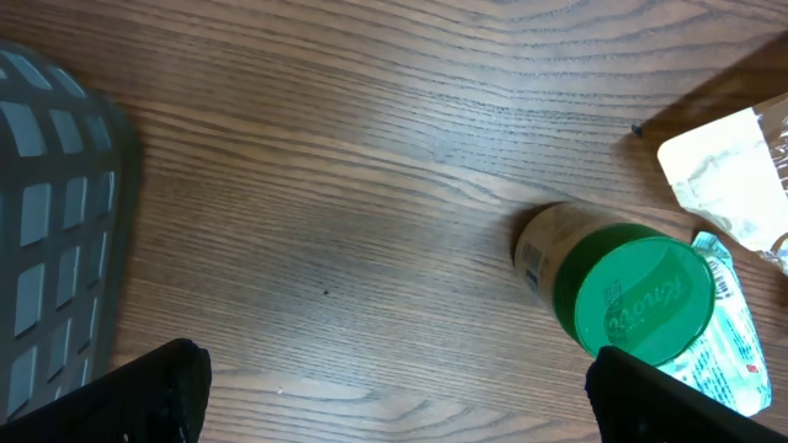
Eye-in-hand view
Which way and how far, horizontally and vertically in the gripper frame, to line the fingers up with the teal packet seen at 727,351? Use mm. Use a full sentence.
It's 208mm to the right and 109mm down in the gripper's frame.
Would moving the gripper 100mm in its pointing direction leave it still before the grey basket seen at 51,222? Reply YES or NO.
NO
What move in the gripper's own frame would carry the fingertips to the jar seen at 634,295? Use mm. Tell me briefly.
You'd move 108mm to the right, 36mm down and 75mm forward.
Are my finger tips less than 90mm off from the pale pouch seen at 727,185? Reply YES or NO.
NO
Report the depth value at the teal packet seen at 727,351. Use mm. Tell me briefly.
That's 248mm.
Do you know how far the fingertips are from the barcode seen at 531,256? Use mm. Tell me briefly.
That's about 154mm.
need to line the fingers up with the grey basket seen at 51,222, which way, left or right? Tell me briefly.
Should be left.
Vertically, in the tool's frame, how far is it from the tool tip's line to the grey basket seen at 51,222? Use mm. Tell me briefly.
Looks like 5mm up.
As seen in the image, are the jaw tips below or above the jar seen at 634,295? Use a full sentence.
The jaw tips appear below the jar seen at 634,295 in the image.
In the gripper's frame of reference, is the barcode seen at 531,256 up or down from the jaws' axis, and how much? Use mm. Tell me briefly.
You'd move 45mm down.
